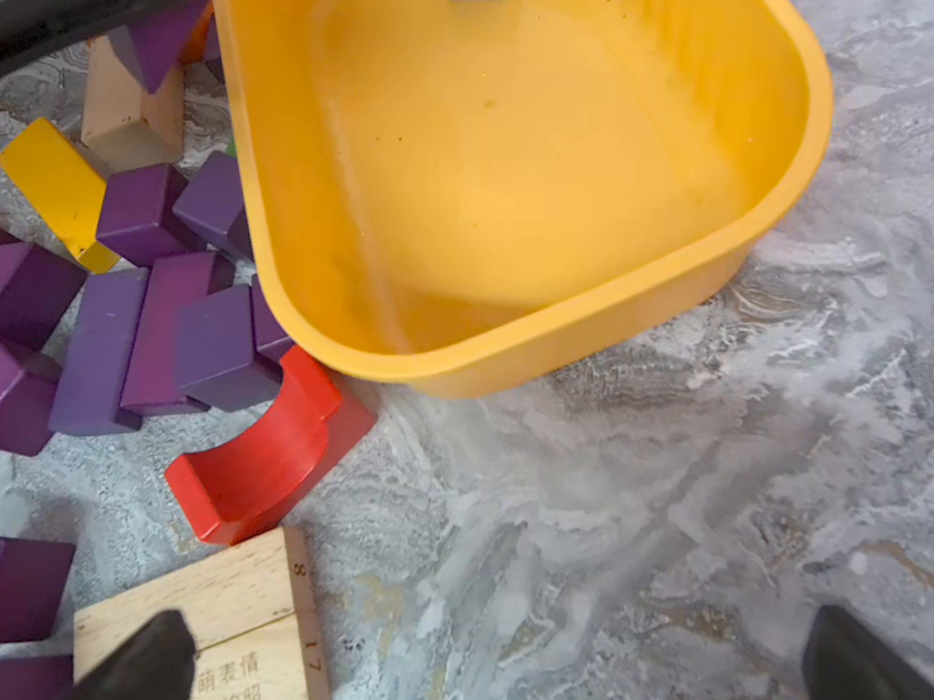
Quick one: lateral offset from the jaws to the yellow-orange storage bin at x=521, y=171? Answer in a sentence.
Measured left/right from the fingertips, the yellow-orange storage bin sits 1.1 centimeters right.
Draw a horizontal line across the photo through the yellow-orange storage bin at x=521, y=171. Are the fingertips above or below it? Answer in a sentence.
The fingertips appear below the yellow-orange storage bin at x=521, y=171 in the photo.
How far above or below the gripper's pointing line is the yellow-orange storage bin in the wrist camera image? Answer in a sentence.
Aligning the fingers with the yellow-orange storage bin, as seen in the wrist camera, takes a vertical move of 1.7 centimeters up.
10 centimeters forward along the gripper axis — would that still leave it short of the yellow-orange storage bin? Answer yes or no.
yes
